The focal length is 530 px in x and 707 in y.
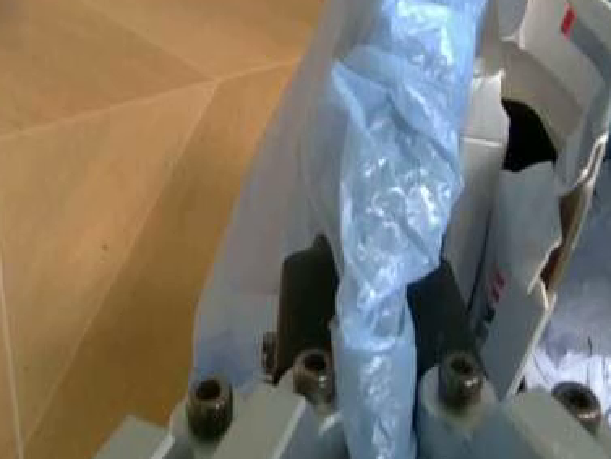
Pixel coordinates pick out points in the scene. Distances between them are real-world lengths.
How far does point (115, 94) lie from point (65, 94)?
0.141ft

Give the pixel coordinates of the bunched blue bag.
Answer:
(389,255)

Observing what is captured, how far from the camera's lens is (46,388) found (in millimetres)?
381

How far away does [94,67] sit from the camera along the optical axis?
48.9cm

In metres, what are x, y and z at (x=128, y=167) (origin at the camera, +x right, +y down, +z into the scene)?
(-0.152, -0.040, 0.456)

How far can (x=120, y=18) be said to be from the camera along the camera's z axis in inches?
20.20

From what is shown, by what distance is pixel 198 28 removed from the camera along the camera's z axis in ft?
1.716

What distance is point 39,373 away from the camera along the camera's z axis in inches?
15.12

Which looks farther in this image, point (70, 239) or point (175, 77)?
point (175, 77)

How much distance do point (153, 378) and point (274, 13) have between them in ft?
0.997

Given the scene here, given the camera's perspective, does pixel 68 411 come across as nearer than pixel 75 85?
Yes

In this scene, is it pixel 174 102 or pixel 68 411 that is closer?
pixel 68 411

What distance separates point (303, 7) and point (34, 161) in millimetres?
284

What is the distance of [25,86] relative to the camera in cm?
47.0

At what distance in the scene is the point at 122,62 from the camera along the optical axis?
495 mm

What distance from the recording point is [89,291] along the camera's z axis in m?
0.411

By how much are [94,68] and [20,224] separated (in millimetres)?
130

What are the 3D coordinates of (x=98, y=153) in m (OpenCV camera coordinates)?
(-0.178, -0.049, 0.456)
